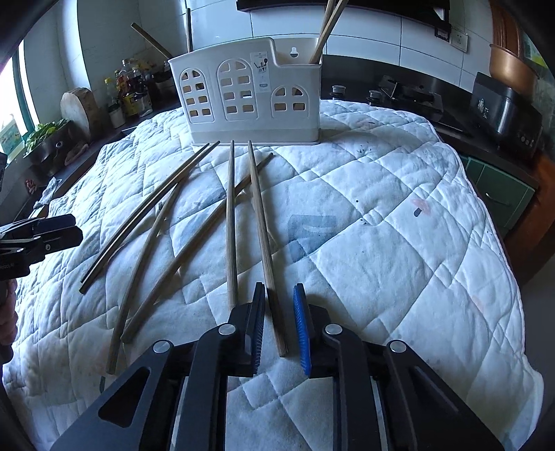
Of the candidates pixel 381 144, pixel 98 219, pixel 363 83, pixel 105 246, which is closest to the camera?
pixel 105 246

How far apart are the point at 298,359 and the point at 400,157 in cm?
25.5

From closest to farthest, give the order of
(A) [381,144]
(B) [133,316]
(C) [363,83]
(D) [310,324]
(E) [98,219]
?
(D) [310,324]
(B) [133,316]
(E) [98,219]
(A) [381,144]
(C) [363,83]

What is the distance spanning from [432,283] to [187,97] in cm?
33.8

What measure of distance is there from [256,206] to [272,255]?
0.048 meters

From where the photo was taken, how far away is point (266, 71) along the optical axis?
0.607ft

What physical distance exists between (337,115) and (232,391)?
15.79 inches

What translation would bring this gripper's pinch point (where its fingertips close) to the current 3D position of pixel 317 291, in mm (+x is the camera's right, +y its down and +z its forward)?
(25, -2, 2)

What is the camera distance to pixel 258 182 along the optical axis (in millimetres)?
200

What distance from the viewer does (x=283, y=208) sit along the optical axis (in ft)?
0.594

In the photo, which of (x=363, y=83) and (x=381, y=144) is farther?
(x=363, y=83)

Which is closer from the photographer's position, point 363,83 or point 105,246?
point 105,246

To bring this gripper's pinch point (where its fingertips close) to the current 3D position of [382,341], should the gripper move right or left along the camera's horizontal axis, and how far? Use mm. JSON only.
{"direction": "right", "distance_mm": 62}

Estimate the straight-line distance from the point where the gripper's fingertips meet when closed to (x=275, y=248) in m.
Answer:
0.038

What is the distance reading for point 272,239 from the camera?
161 millimetres

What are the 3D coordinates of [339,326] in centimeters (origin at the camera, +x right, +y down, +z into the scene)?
(2.5, 3.6, 7.7)

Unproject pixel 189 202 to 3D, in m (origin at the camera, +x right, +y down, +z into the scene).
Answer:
(-0.086, -0.034, 0.198)

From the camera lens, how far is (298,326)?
3.64 inches

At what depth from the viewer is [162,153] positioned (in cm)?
28.8

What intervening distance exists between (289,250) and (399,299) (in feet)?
0.279

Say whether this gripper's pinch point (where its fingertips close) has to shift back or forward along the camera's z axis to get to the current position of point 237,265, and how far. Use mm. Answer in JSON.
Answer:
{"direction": "forward", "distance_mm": 19}

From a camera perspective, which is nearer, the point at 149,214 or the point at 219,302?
the point at 219,302

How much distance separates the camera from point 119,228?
0.185 m

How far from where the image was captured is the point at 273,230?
0.167 metres

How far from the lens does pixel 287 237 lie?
0.161 metres

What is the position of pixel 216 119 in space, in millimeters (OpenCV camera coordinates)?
(-79, -155, 245)

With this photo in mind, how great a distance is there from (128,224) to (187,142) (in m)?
0.185
